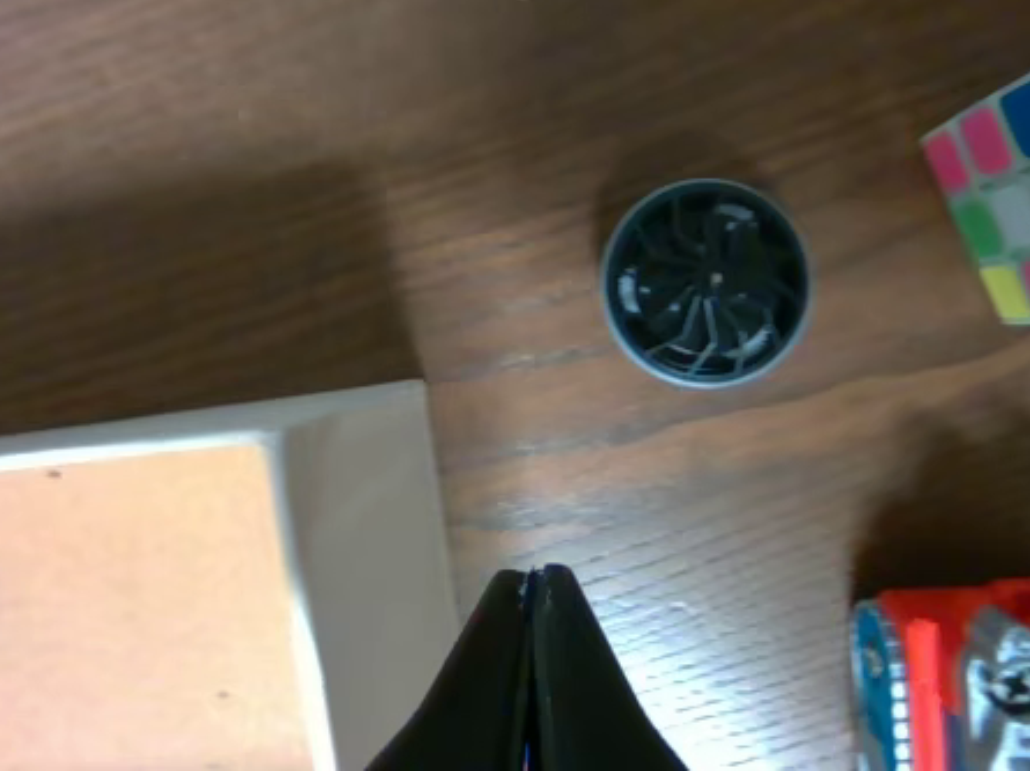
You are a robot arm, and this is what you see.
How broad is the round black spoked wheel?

5.0 cm.

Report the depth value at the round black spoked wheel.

18.4 cm.

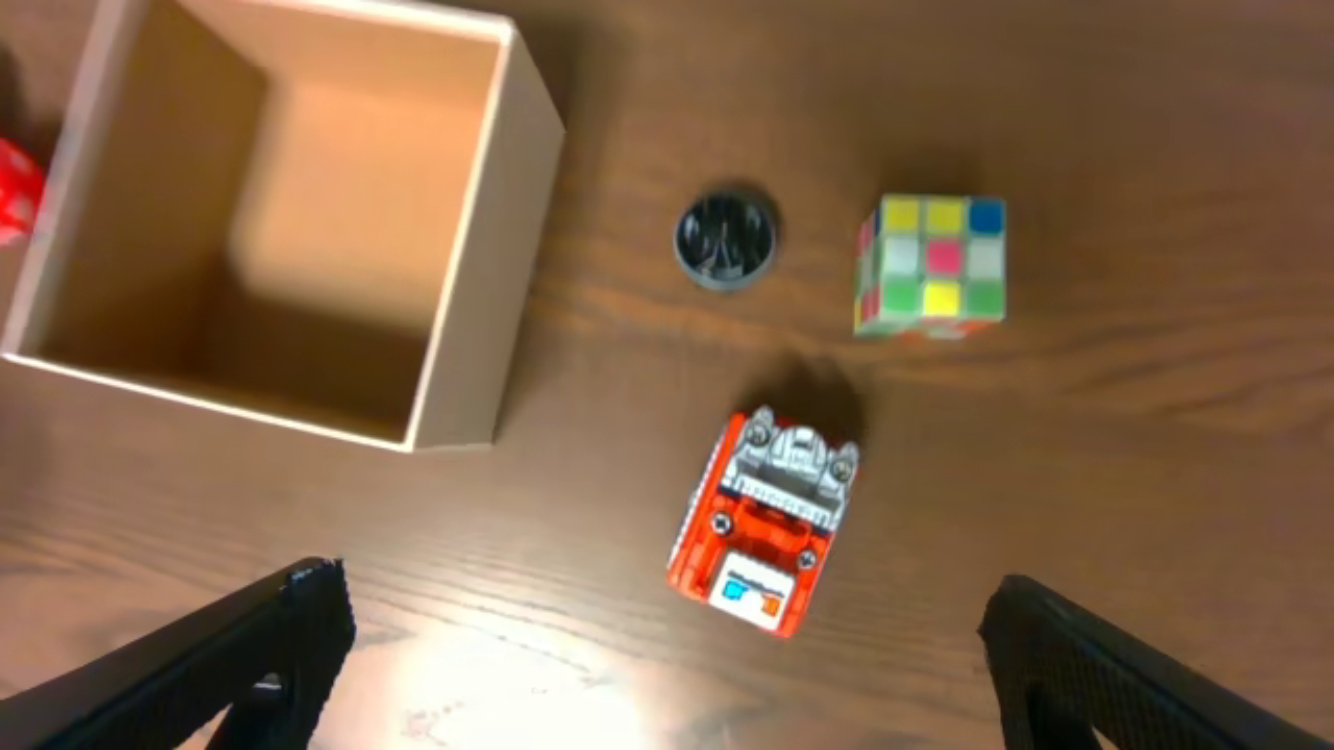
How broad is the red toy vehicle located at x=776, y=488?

6.6 cm.

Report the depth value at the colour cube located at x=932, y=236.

30.6 cm.

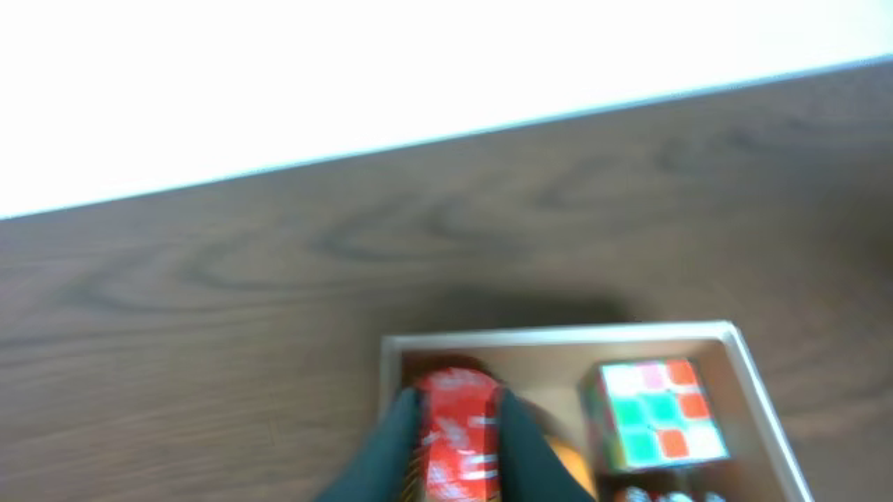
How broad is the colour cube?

7.0 cm.

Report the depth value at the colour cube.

25.4 cm.

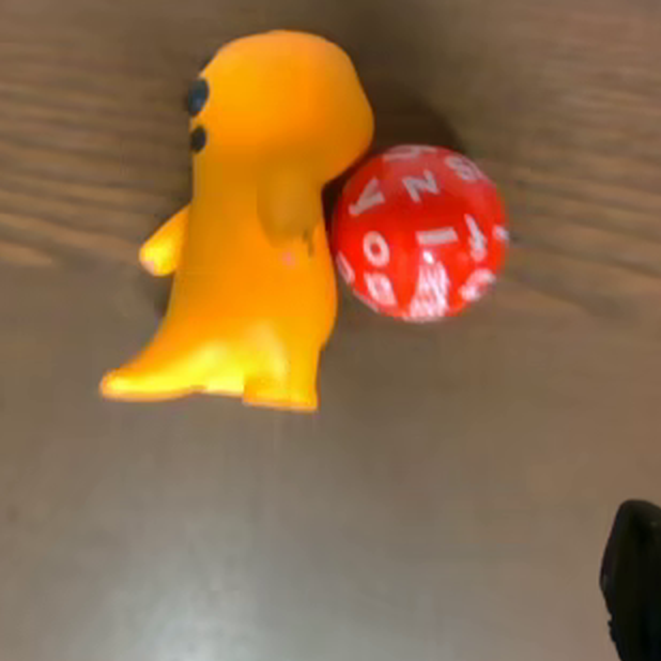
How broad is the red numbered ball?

5.9 cm.

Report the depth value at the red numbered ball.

22.9 cm.

